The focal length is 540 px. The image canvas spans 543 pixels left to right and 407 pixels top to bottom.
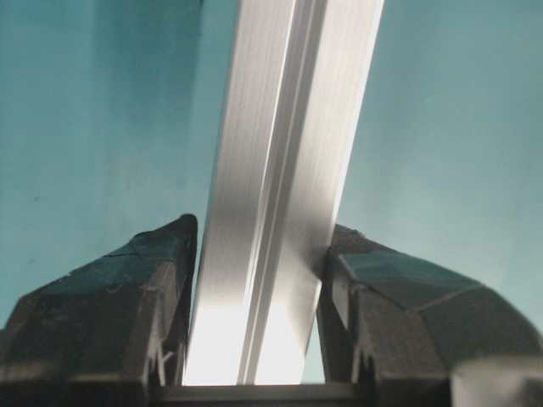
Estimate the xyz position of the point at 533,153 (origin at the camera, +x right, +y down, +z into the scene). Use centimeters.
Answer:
(15.6, -2.7, 30.8)

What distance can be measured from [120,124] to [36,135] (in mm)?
46

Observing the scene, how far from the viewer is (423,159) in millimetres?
308

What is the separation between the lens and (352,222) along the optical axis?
0.316 metres

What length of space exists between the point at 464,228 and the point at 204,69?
176 mm

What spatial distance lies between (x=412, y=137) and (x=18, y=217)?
227mm

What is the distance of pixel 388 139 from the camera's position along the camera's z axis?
0.304 meters

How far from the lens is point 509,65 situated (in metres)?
0.295

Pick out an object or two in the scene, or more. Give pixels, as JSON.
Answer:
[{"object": "metal rail", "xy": [280, 195]}]

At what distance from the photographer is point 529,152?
1.012 ft

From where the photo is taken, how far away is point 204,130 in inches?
11.66

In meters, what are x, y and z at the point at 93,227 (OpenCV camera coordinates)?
(-0.096, 0.016, 0.308)

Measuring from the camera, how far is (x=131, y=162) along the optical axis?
0.299 meters

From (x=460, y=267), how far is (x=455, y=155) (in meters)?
0.069

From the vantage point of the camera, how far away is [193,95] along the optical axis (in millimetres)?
291
